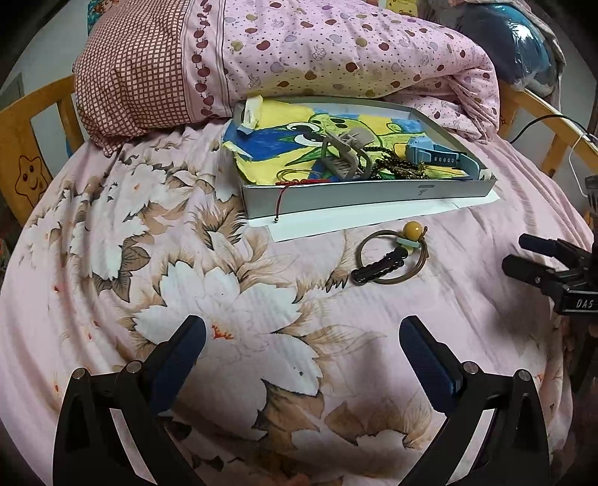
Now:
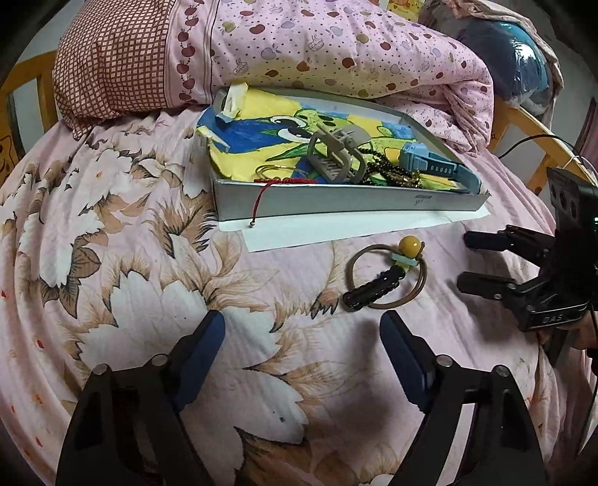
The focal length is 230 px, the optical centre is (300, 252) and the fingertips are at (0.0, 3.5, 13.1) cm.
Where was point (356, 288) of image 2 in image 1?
[364, 267]
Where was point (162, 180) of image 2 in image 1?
[197, 188]
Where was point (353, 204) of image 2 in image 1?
[362, 198]
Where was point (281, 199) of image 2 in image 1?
[299, 197]
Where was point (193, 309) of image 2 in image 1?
[229, 287]
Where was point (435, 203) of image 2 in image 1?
[440, 191]
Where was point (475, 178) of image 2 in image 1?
[475, 165]
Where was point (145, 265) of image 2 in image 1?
[189, 256]
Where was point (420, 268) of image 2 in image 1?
[422, 249]
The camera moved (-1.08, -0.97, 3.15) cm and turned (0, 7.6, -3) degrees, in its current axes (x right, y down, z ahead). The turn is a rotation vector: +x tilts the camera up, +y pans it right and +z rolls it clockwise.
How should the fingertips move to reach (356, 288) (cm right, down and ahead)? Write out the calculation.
In image 1: (364, 267)
Lens distortion: small
Corrected for the turn = (364, 267) rotated by (0, -7.6, 3) degrees = (331, 269)
Shift in x = 331 - 356 = -25 px
Pixels from centre = 331 - 300 = 31 px
Depth = (focal length · move right - pixels from centre · move ahead) / shift = (230 · (-1.08) - 31 · 3.15) / (-25) = (-248.4 - 97.65) / (-25) = -346.05 / (-25) = 13.8 cm
Right of the camera ≈ 3.5 cm
Down from the camera ≈ 2.3 cm
Offset = (right, down, depth) - fingertips = (3.5, 2.3, 13.8) - (0.0, 3.5, 13.1) = (3.5, -1.2, 0.7) cm
Between the fingers? maybe
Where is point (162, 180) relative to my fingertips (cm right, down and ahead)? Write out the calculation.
In image 1: (197, 188)
Lens distortion: too large to triangulate
Estimated depth ≈ 15.0 cm
Right of the camera ≈ -10.8 cm
Down from the camera ≈ -5.6 cm
Offset = (right, down, depth) - fingertips = (-10.8, -5.6, 15.0) - (0.0, 3.5, 13.1) = (-10.8, -9.1, 1.9) cm
Between the fingers? no
